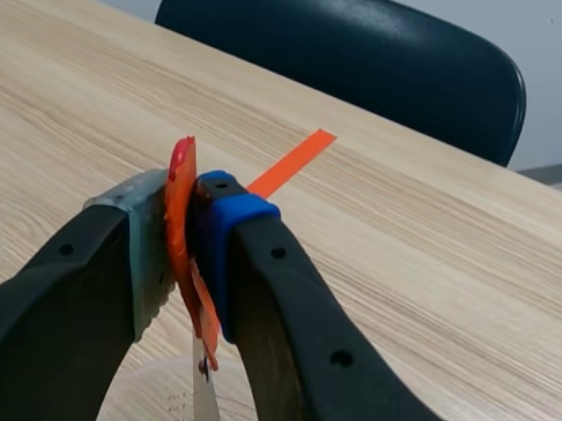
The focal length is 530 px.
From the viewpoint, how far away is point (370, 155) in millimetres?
479

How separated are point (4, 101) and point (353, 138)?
328 mm

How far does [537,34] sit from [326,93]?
91.5 centimetres

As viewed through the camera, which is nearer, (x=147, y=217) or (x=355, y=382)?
(x=355, y=382)

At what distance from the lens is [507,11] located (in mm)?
1189

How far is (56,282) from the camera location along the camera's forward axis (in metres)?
0.076

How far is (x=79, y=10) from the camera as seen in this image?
635mm

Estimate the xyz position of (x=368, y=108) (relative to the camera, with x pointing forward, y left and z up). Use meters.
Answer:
(0.581, -0.094, 0.112)

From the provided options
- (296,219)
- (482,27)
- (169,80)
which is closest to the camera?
(296,219)

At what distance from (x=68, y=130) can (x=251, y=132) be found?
16.4 cm

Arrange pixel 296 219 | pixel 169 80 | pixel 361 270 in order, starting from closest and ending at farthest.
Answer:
pixel 361 270 → pixel 296 219 → pixel 169 80

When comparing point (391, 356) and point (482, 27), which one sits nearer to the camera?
point (391, 356)

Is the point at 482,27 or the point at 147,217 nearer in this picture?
the point at 147,217

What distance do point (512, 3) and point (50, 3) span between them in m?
0.988

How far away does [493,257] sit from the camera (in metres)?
0.404

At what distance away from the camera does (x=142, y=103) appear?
1.632ft

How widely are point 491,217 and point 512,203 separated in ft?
0.107

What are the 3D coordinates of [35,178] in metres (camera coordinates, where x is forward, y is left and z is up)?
(0.400, 0.192, 0.025)

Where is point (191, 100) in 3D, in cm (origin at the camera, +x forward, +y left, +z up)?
(51.2, 8.9, 10.9)

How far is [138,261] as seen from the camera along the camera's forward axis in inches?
4.10

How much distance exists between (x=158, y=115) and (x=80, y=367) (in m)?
0.426

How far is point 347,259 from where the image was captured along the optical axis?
381 millimetres

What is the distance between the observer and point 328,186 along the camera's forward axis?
43.9 cm
